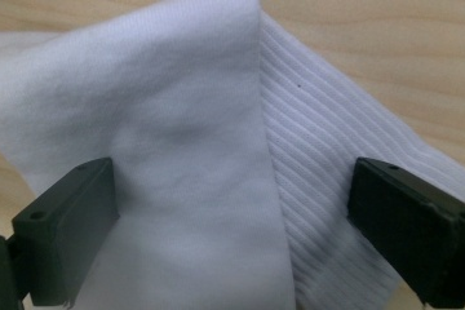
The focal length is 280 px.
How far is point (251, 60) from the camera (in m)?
0.085
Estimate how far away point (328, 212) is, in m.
0.095
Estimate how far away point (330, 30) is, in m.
0.100
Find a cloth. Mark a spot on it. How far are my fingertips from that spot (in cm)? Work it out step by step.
Where the fingertips would meet: at (228, 171), depth ~ 11.2 cm
Cloth: at (181, 89), depth ~ 8.5 cm
Ahead = object depth - fingertip depth = 8.5 - 11.2 = -2.7 cm
Right of the fingertips ~ -1.6 cm
Down from the fingertips ~ -2.6 cm
Straight-line distance = sqrt(ahead**2 + right**2 + down**2) = sqrt((-2.7)**2 + (-1.6)**2 + (-2.6)**2) = 4.1 cm
